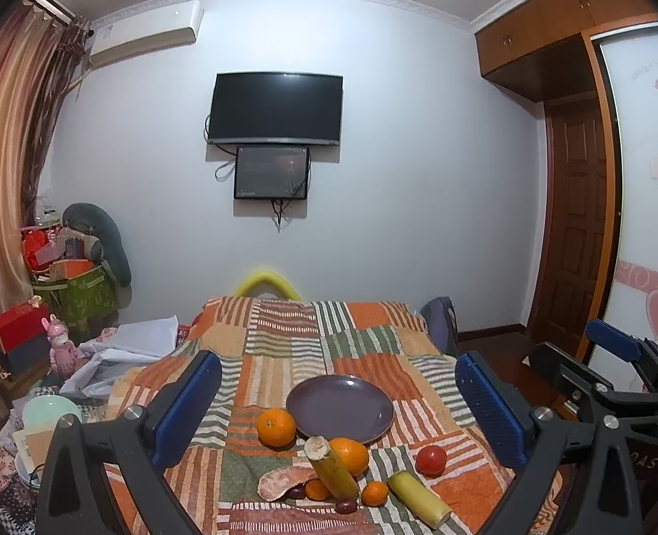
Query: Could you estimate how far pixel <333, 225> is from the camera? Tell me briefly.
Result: Maybe 1.61m.
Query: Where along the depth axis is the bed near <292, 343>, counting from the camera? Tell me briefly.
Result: Looks like 0.73m.
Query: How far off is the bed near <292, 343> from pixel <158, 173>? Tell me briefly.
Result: Estimated: 1.34m.
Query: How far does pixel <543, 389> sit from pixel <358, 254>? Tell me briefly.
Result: ~1.49m
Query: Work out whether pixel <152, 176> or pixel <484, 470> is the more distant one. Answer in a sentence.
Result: The more distant is pixel <152, 176>.
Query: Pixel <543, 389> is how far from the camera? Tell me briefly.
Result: Roughly 1.25m from the viewpoint.
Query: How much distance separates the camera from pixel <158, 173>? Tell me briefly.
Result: Maybe 1.37m.
